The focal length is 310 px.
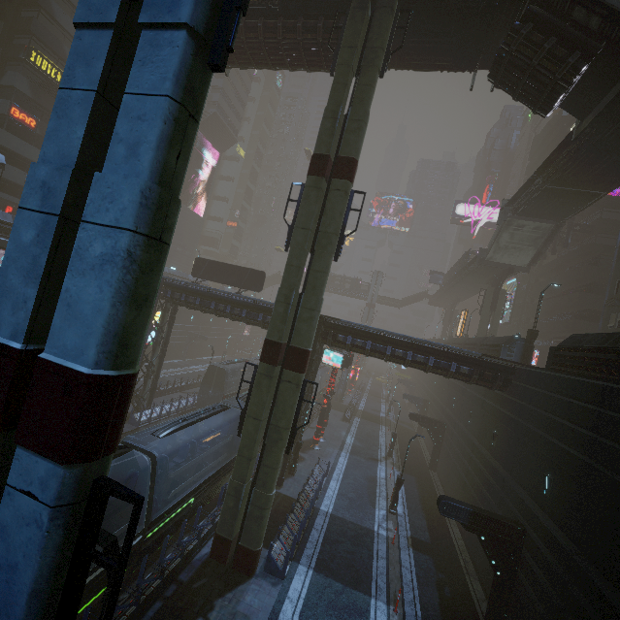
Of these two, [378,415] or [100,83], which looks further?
[378,415]

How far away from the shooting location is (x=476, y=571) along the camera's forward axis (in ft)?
57.9

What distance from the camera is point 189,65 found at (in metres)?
4.01

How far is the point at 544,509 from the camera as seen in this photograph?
43.0ft

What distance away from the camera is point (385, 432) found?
40.3 metres

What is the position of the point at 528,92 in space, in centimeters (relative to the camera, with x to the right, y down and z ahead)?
(1188, -1183, 1688)

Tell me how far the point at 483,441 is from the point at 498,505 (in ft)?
16.9

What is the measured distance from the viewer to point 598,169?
20939 millimetres

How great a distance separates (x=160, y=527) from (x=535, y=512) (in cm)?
1611

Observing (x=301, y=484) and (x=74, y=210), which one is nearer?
(x=74, y=210)

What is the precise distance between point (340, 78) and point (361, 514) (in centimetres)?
2523

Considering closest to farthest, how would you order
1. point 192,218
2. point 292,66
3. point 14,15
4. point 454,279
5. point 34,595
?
point 34,595 → point 292,66 → point 14,15 → point 454,279 → point 192,218

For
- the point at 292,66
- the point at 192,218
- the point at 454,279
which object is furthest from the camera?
the point at 192,218

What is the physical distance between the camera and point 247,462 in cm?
1404

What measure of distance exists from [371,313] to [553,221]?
4498 centimetres

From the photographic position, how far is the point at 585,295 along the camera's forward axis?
33.1 m

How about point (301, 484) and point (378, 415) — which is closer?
point (301, 484)

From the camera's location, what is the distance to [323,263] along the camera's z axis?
14114mm

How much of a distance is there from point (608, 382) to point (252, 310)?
19.5 meters

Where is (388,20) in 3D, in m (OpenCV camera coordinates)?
(3.66, -13.50, 14.48)

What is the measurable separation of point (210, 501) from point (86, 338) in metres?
18.3

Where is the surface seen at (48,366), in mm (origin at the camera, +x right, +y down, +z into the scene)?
(-3212, 694, 3822)

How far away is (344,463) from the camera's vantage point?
27.7m
